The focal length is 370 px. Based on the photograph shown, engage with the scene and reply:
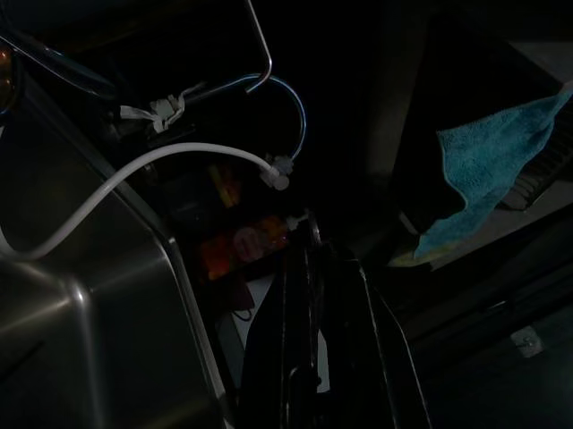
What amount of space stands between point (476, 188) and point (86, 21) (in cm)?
48.2

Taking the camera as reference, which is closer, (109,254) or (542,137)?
(542,137)

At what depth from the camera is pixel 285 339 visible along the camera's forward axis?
0.240 feet

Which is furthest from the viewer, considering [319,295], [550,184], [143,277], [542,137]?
[550,184]

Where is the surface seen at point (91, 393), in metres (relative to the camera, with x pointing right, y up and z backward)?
(-0.313, -0.289, -0.573)

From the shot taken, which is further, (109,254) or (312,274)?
(109,254)

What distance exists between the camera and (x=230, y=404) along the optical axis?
1.980 feet

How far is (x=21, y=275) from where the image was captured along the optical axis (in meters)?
0.56

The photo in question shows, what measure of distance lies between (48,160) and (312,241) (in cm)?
47.4

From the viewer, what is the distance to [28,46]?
16.4 cm

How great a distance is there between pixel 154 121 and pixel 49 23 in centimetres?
20.0

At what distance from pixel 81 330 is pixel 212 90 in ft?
1.49

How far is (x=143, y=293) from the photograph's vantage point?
26.16 inches

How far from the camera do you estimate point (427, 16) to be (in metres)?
0.55

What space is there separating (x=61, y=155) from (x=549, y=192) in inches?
39.09

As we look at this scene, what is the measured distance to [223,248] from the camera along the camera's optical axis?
2.639ft

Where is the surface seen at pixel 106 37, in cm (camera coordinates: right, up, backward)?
(-20.9, 20.0, -41.7)

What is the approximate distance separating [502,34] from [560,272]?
0.66 metres

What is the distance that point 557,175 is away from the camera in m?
0.77

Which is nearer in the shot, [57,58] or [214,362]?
[57,58]

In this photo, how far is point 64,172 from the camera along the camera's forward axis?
48.4 centimetres

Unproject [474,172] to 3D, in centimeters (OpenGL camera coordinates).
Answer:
(23.6, 5.0, -46.2)

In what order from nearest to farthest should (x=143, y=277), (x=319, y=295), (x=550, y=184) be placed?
1. (x=319, y=295)
2. (x=143, y=277)
3. (x=550, y=184)
